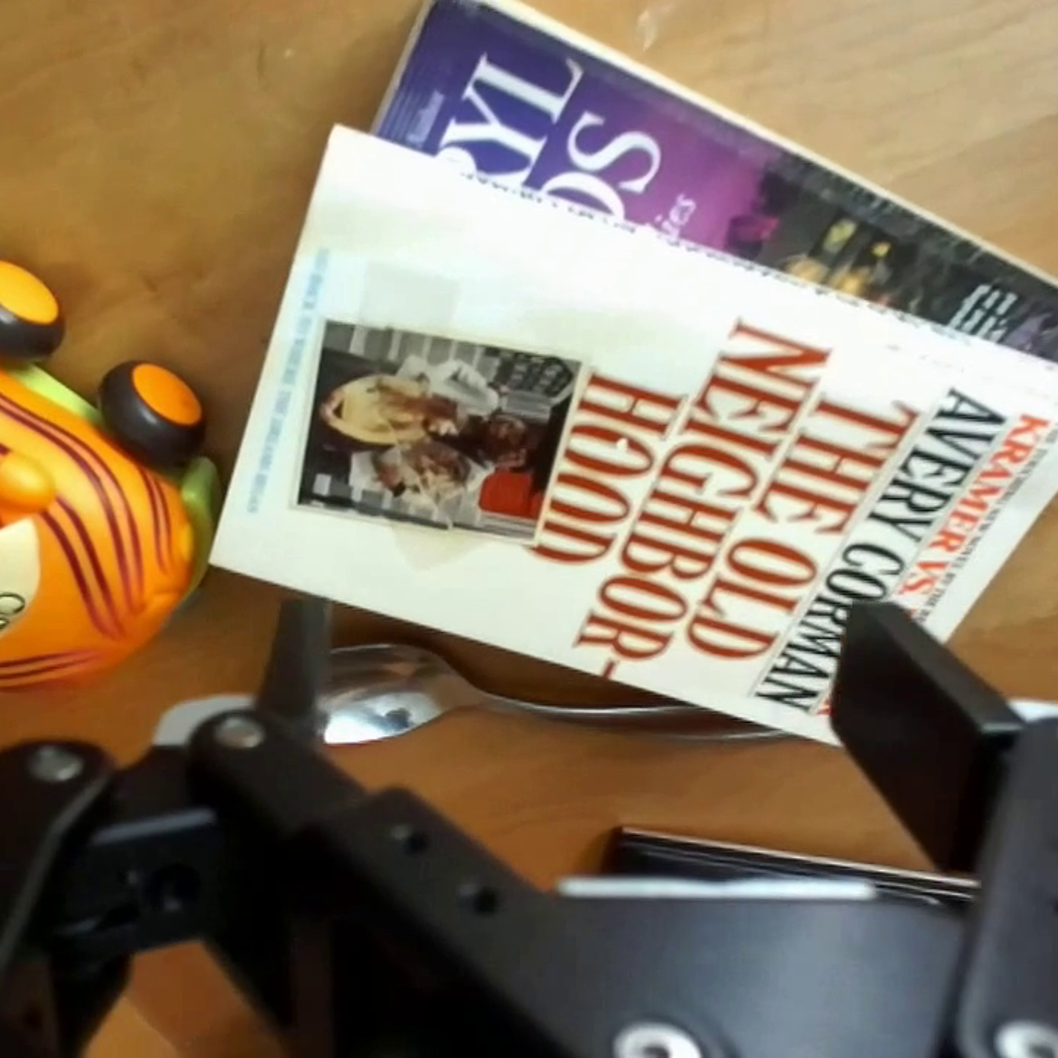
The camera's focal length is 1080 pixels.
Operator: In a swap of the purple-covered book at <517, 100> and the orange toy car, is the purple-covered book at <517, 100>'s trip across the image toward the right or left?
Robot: Left.
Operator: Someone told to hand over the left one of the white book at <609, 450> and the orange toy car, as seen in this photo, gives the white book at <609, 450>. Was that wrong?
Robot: Yes.
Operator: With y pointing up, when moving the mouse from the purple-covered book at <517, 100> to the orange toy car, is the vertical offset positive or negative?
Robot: Negative.
